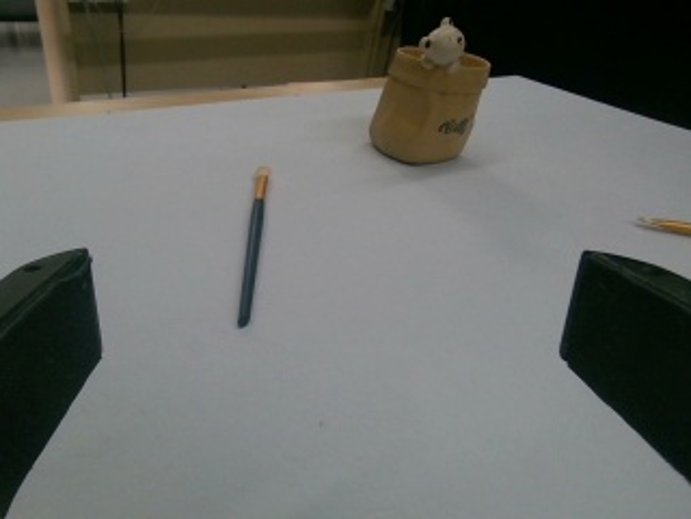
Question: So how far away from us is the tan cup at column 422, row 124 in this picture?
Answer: Around 0.36 m.

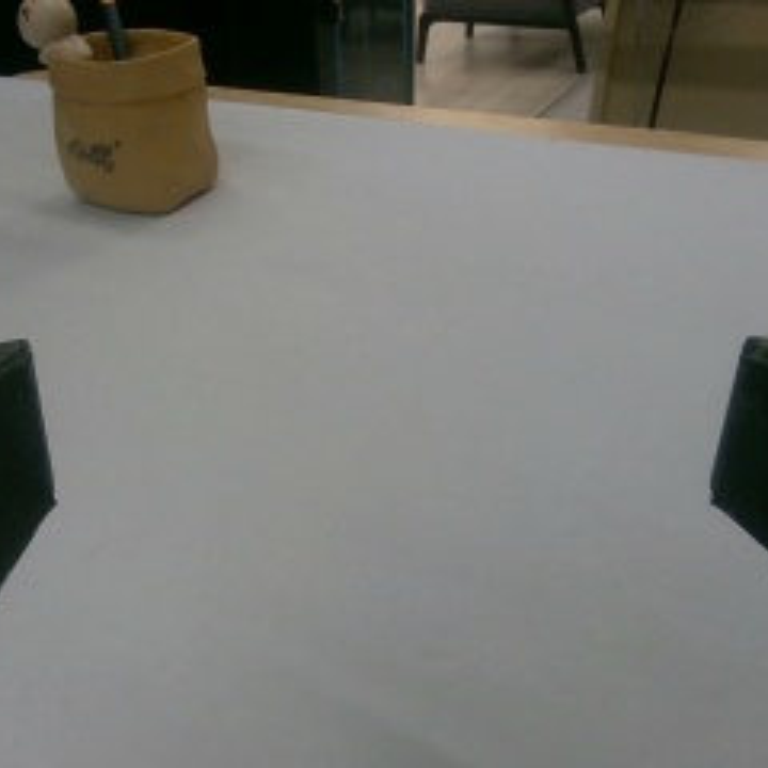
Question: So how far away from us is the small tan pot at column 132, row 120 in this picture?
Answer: Around 0.34 m.

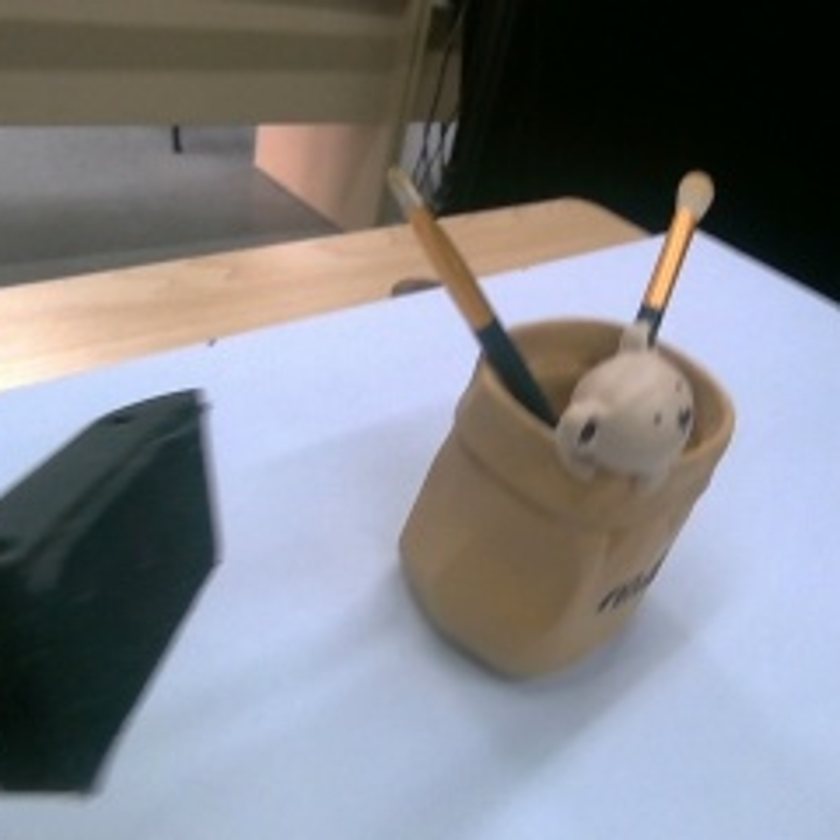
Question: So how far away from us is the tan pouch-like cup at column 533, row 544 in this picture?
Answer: Around 0.19 m.

